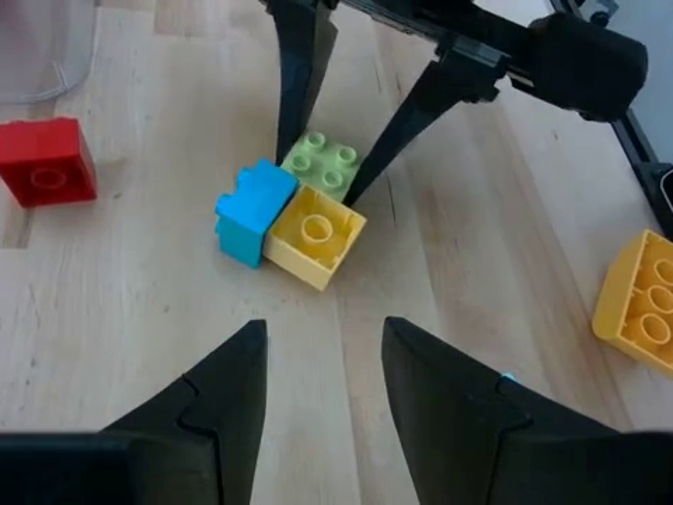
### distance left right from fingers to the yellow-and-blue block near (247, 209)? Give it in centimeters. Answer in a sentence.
Lining my fingers up with the yellow-and-blue block near (247, 209) takes a sideways move of 2.6 cm left.

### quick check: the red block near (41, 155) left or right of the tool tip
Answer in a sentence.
Relative to the gripper, the red block near (41, 155) is on the left.

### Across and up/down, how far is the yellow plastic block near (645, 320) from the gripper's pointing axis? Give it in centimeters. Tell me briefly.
Move the gripper 14.4 cm right and 3.6 cm down.

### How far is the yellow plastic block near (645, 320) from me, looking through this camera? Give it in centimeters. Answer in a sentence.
By my estimate, the yellow plastic block near (645, 320) is 19.3 cm from the camera.

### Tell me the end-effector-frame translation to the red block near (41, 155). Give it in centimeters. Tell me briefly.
You'd move 10.6 cm left, 3.3 cm up and 8.2 cm forward.

